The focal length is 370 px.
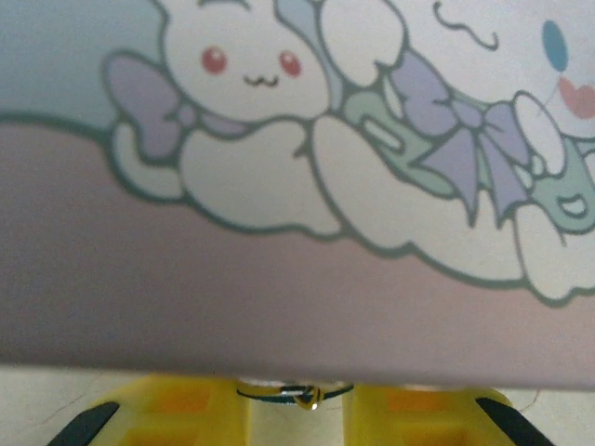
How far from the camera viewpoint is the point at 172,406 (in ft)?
0.214

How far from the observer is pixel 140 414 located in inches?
2.34

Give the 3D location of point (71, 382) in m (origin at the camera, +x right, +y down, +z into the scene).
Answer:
(-0.049, 0.035, 0.080)

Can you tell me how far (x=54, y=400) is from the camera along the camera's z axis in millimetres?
78

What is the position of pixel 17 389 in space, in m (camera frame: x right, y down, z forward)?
(-0.058, 0.035, 0.076)

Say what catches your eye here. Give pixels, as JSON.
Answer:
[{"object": "padlock", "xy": [299, 397]}]

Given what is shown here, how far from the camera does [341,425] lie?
6.7 centimetres

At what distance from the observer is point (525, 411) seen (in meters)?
0.136

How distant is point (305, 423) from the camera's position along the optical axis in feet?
0.327

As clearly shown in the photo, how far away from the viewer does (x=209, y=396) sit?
0.232 feet

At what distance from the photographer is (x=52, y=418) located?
0.077 metres
